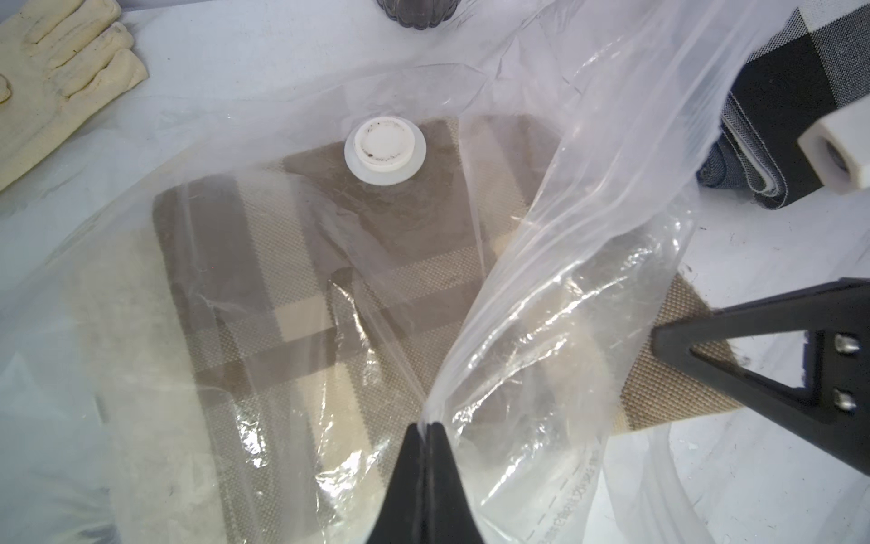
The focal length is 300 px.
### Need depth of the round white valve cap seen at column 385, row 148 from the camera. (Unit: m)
About 0.274 meters

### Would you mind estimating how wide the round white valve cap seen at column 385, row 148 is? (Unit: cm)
About 7.3 centimeters

